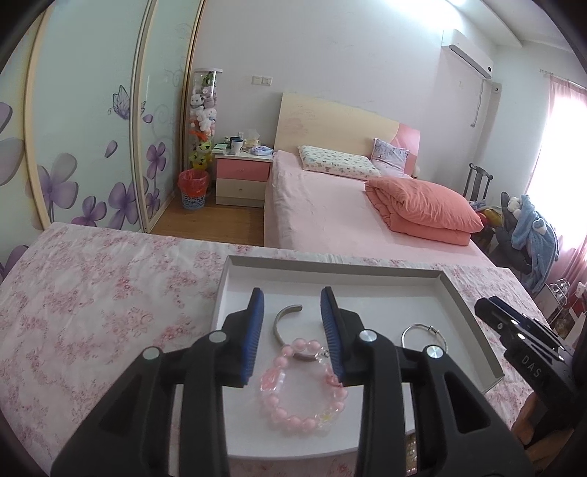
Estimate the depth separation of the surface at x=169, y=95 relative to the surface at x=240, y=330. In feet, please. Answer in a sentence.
The surface at x=169, y=95 is farther from the camera than the surface at x=240, y=330 by 4.0 ft.
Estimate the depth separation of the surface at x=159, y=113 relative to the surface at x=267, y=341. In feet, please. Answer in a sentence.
The surface at x=159, y=113 is farther from the camera than the surface at x=267, y=341 by 3.4 ft.
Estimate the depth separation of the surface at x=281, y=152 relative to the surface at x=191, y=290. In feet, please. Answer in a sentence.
The surface at x=281, y=152 is farther from the camera than the surface at x=191, y=290 by 5.5 ft.
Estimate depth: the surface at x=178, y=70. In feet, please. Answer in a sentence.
From the viewpoint of this photo, the surface at x=178, y=70 is 4.2 ft away.
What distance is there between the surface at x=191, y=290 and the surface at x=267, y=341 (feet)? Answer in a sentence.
Taking depth into account, the surface at x=191, y=290 and the surface at x=267, y=341 are 0.4 ft apart.
